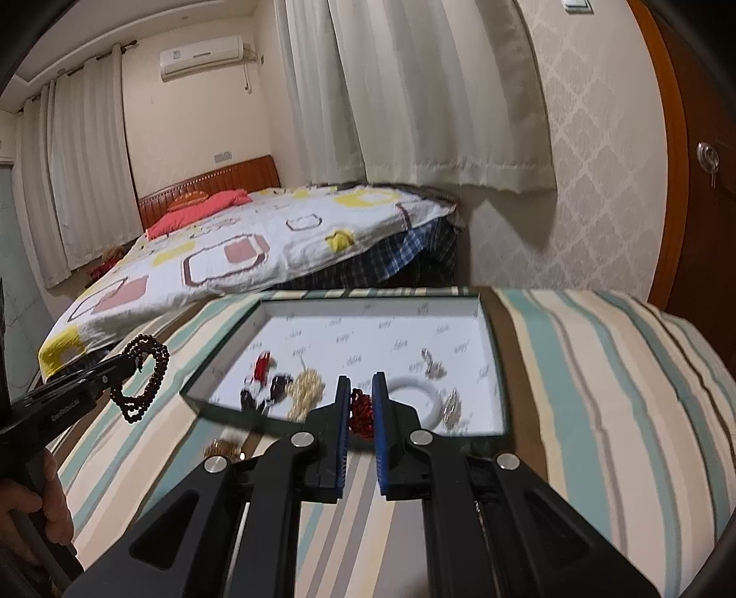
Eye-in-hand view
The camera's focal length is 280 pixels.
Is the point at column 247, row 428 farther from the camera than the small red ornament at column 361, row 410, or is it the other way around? point at column 247, row 428
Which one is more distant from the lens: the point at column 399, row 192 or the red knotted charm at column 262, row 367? point at column 399, row 192
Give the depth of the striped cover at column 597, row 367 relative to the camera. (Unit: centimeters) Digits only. 23.5
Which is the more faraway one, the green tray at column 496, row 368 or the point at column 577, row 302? point at column 577, row 302
